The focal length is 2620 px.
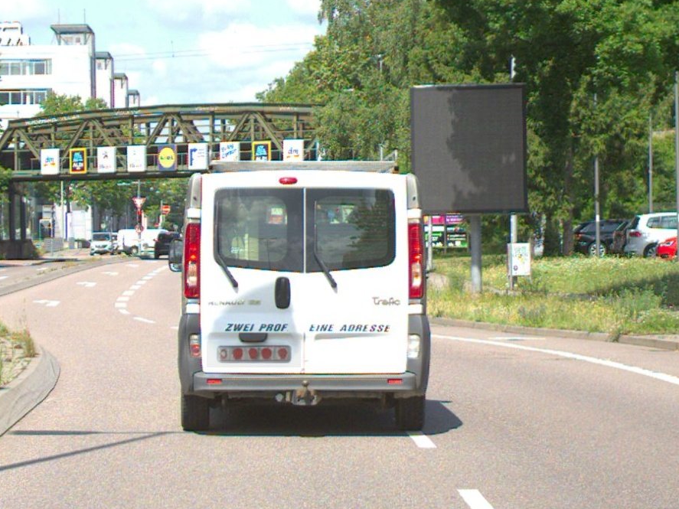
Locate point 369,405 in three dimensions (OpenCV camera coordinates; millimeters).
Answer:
(217, 1082, 18927)

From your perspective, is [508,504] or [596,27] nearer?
[508,504]

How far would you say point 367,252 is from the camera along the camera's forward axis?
20.8 meters

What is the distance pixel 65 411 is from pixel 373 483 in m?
6.71

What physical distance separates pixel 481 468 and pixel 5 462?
3.13 meters

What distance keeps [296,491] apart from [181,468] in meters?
1.54

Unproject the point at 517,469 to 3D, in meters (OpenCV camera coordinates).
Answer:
(1.16, 1.39, 17.15)

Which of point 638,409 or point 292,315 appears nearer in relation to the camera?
point 292,315

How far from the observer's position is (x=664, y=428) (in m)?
21.0

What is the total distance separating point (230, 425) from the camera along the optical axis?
20.3m

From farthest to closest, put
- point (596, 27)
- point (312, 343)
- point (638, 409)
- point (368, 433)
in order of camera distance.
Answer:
point (596, 27) → point (638, 409) → point (368, 433) → point (312, 343)

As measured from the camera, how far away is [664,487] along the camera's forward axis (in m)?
15.9

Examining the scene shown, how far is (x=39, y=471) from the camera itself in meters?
16.7

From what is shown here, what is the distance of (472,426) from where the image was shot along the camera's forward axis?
2085cm

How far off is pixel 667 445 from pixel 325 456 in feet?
9.15

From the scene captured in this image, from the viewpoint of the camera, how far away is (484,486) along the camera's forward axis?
15.9m

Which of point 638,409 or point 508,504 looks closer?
point 508,504

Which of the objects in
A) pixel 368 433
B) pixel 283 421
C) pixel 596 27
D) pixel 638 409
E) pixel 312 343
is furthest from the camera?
pixel 596 27

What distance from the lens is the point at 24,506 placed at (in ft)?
47.7

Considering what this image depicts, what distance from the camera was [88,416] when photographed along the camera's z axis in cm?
2144

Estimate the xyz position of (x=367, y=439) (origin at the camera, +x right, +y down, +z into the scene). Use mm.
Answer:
(203, 1368, 19485)

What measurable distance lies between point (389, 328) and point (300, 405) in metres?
0.83

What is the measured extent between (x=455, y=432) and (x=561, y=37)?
34.0 m
